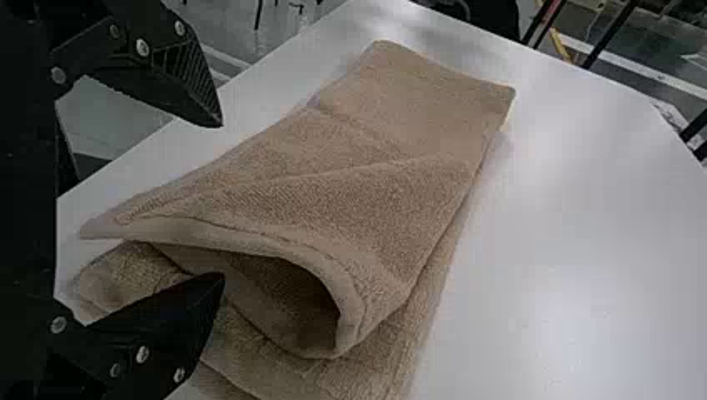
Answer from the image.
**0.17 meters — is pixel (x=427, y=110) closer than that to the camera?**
No.

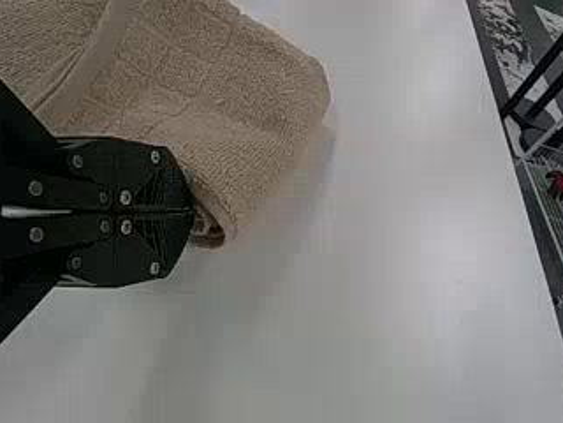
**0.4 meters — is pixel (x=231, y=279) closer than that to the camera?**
Yes.

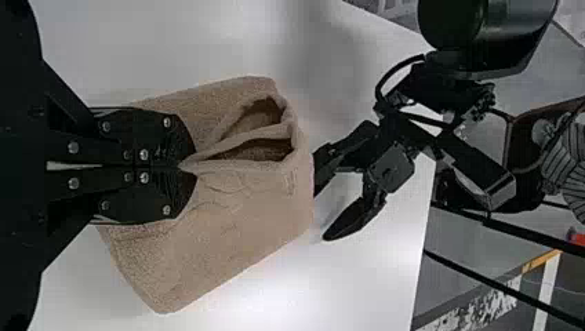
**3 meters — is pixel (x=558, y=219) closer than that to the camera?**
No.

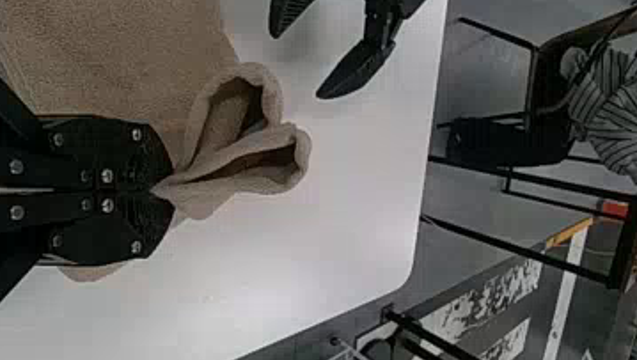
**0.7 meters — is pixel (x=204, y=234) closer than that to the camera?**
Yes.

